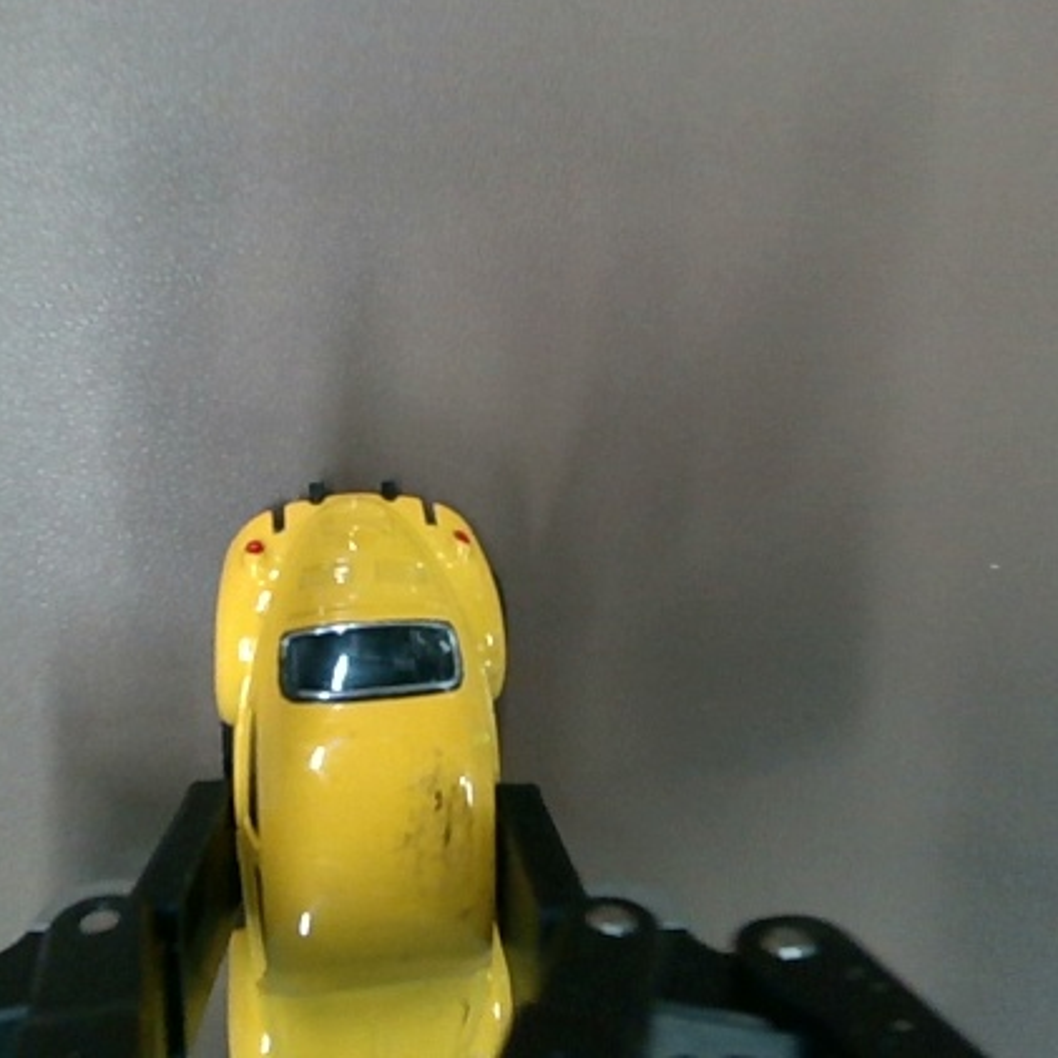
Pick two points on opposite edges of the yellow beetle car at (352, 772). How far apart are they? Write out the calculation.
Real span ≈ 3.9 cm
Edges: (231, 774), (497, 770)
Span in pixels = √((497 − 231)² + (774 − 770)²) = 266 px
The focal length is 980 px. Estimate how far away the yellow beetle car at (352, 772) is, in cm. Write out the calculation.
Depth = focal length × real span / span in pixels = 980 × 3.9 / 266 = 14.4 cm
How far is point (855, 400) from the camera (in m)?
0.18
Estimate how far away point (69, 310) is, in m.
0.16
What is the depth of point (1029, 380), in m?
0.18
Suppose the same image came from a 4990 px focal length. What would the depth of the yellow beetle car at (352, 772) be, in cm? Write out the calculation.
Depth = focal length × real span / span in pixels = 4990 × 3.9 / 266 = 73.2 cm
